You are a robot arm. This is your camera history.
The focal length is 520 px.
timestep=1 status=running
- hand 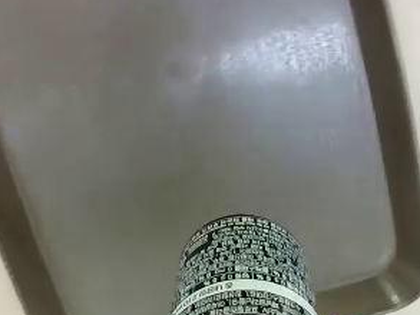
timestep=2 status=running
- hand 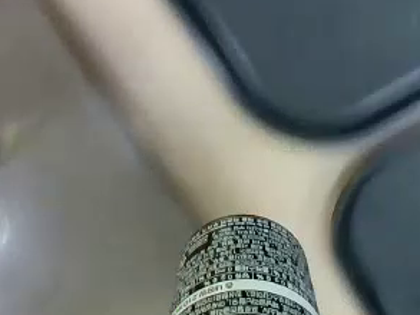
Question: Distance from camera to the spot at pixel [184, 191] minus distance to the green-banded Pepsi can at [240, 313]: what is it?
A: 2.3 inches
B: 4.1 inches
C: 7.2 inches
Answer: C: 7.2 inches

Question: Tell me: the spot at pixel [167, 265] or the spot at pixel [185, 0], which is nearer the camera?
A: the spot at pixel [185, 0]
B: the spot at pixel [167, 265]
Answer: A: the spot at pixel [185, 0]

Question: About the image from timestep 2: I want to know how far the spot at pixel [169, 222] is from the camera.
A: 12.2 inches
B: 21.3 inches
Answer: A: 12.2 inches

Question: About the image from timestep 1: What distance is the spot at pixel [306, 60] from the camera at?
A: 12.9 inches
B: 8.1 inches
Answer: A: 12.9 inches

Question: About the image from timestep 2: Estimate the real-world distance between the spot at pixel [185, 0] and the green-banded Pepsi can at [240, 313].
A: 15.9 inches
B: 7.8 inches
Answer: B: 7.8 inches

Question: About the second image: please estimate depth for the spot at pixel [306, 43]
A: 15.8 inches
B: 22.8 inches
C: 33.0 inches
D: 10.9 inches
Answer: D: 10.9 inches

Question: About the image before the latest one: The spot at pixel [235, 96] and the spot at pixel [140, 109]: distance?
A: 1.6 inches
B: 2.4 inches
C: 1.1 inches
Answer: B: 2.4 inches

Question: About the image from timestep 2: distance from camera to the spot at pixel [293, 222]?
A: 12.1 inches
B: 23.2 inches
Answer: A: 12.1 inches

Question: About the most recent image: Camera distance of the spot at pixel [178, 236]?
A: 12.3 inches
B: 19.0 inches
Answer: A: 12.3 inches

